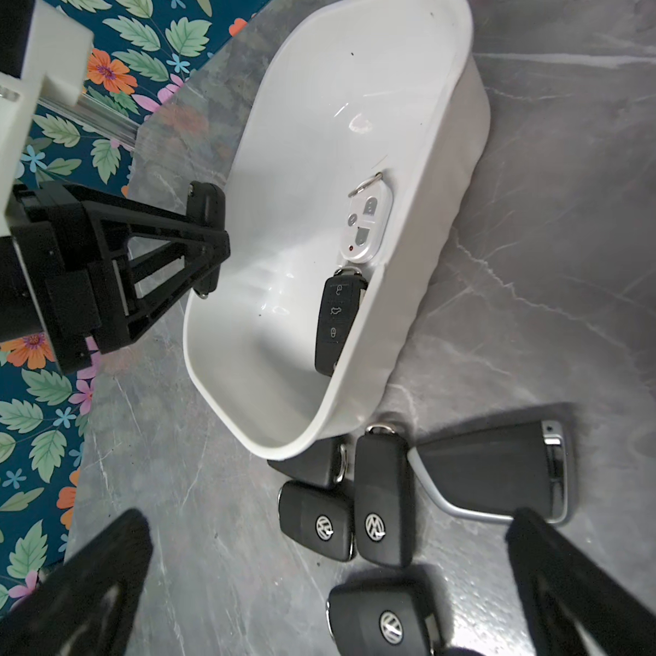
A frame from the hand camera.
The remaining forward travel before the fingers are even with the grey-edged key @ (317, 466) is 10.8 cm.
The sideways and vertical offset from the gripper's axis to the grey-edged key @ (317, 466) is 0.1 cm to the right and 9.4 cm down.
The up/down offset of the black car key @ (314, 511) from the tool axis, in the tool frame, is 11.3 cm down.
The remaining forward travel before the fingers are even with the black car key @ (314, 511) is 9.2 cm.
